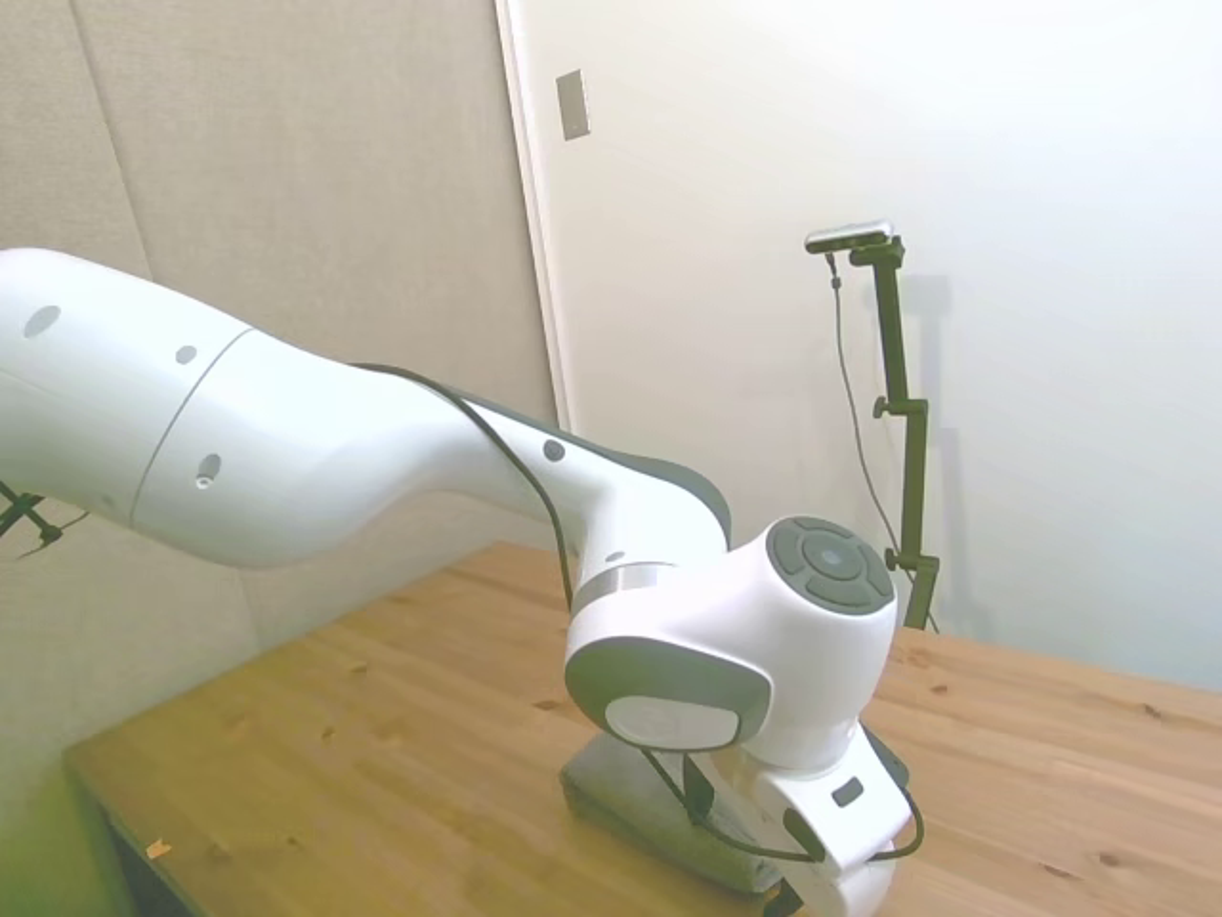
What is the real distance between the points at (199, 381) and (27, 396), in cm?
6.1
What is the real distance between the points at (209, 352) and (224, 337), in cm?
1.2
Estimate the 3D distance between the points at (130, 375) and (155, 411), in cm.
1.7
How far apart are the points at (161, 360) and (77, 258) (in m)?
0.069
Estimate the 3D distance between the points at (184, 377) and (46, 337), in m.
0.051
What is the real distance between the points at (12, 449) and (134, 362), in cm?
6.1
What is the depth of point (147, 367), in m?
0.309
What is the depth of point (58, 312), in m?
0.304
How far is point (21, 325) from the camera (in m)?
0.299
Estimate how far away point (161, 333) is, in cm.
31.7
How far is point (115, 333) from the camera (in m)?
0.309
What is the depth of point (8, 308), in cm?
30.0
